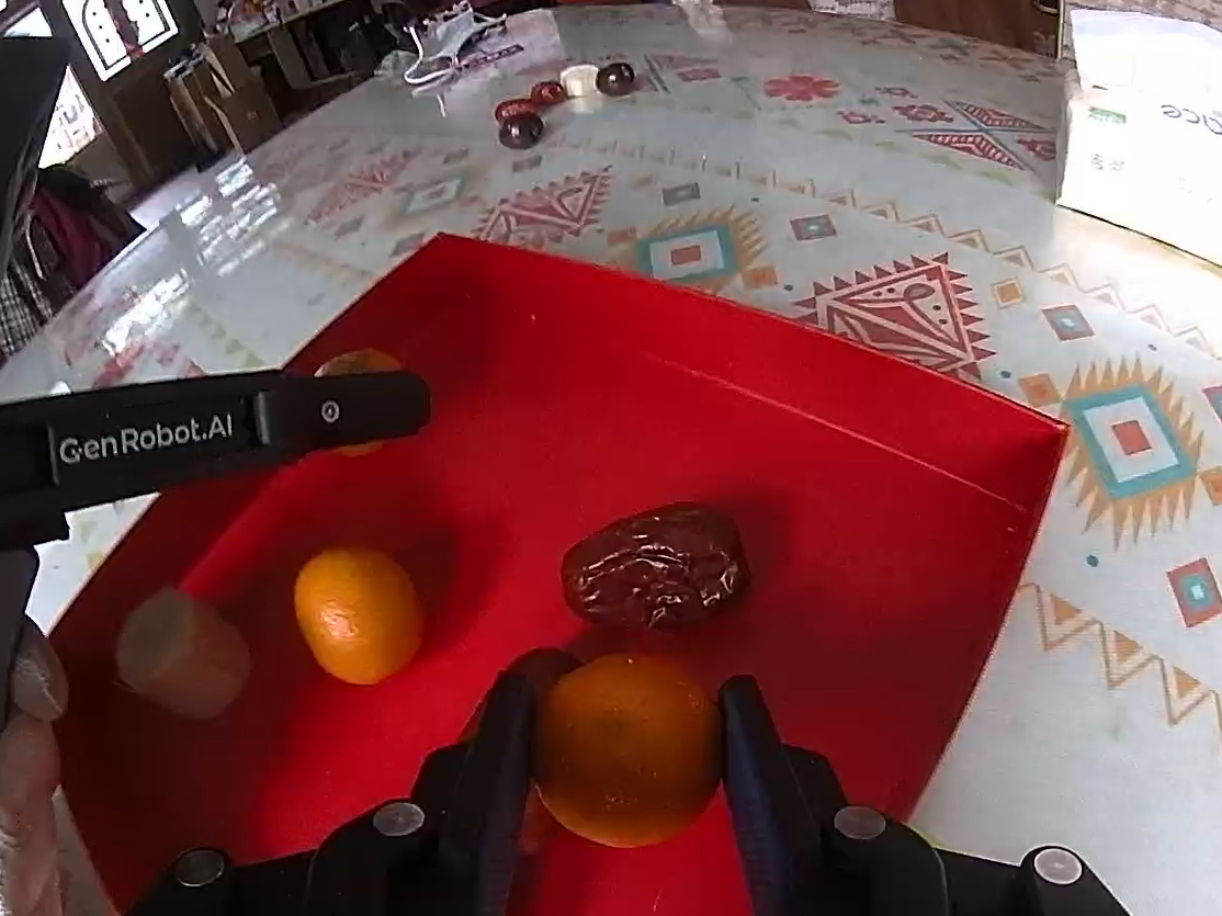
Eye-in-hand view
1. How wide do my fingers need to spread to hold the wrinkled red date?
1.1 inches
2. Please report the distance between the lens and the wrinkled red date.
6.0 inches
3. Let me know the depth of the beige chunk.
6.2 inches
4. camera to the loose mandarin distance pls
6.0 inches
